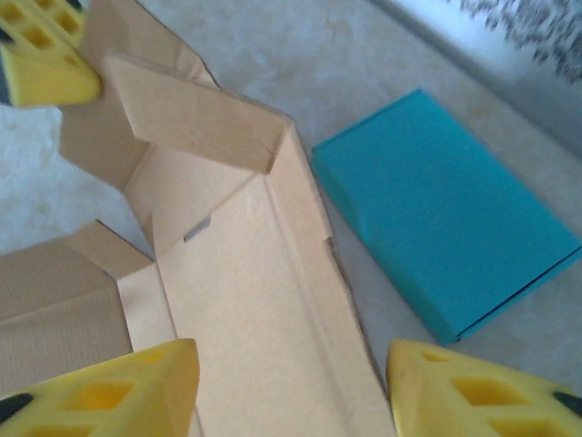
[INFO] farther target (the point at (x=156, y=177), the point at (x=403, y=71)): The point at (x=403, y=71)
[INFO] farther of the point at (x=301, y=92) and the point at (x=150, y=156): The point at (x=301, y=92)
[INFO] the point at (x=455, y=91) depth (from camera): 15.0in
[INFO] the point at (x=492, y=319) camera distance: 10.2in
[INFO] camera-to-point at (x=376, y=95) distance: 15.1in
